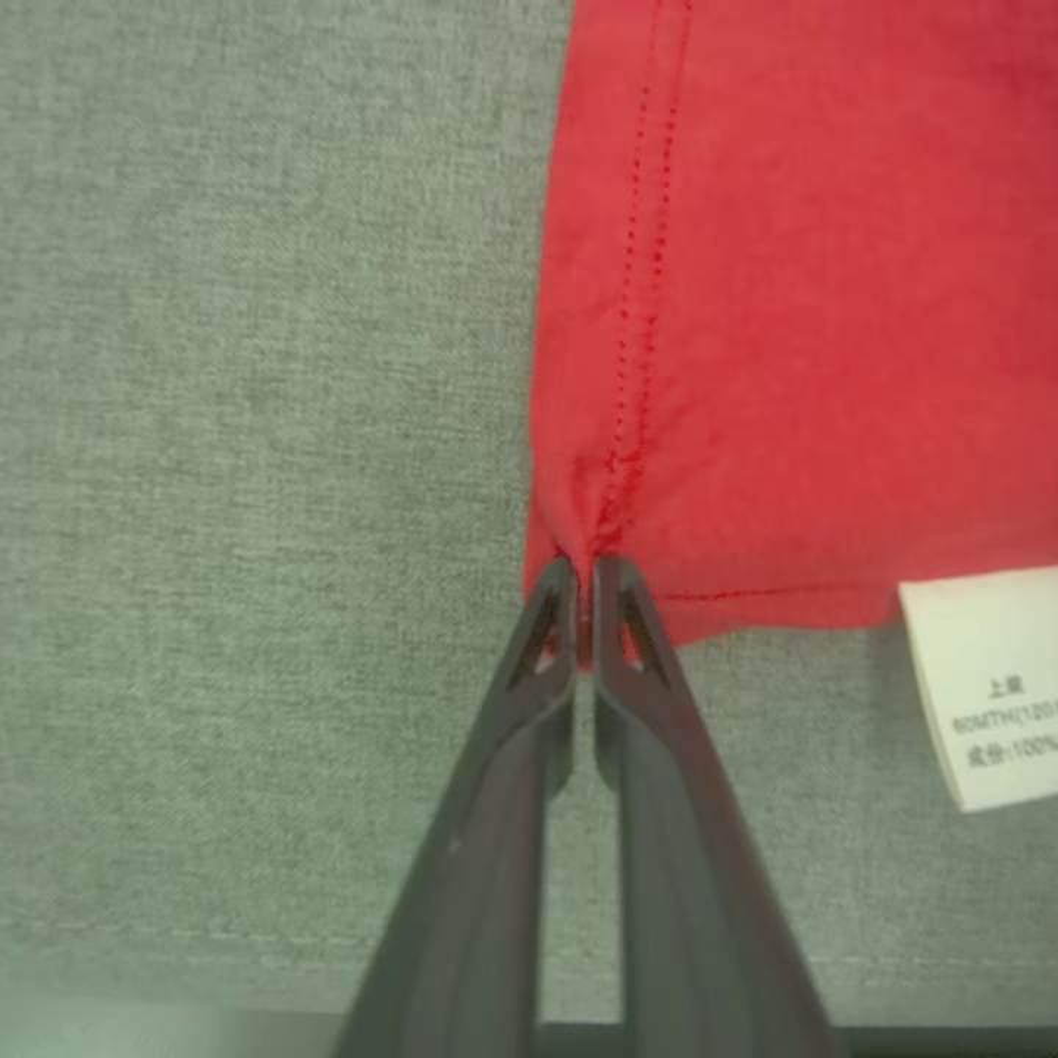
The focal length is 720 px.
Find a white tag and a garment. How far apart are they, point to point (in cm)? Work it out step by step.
White tag: pixel (997, 626), depth ≈ 10.5 cm
Garment: pixel (1029, 276), depth ≈ 11.3 cm
Gap across the image ≈ 5.6 cm
Depth gap = 11.3 − 10.5 = 0.8 cm
Straight-line distance = √(gap across the image² + depth gap²) = √(5.6² + 0.8²) = 5.7 cm
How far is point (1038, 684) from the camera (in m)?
0.102
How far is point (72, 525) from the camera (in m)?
0.108
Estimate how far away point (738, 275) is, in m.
0.112
